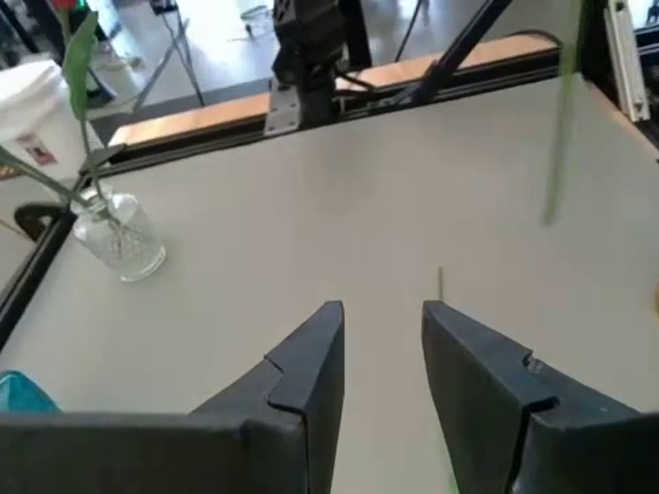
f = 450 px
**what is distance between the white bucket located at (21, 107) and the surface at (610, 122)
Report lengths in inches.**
88.7 in

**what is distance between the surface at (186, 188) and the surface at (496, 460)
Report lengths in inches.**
23.2 in

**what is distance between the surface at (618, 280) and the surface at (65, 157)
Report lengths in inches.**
94.6 in

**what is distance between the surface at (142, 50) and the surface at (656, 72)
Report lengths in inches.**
161.4 in

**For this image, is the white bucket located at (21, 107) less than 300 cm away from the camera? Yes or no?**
yes

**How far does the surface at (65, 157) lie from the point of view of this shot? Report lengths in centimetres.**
216.9 cm

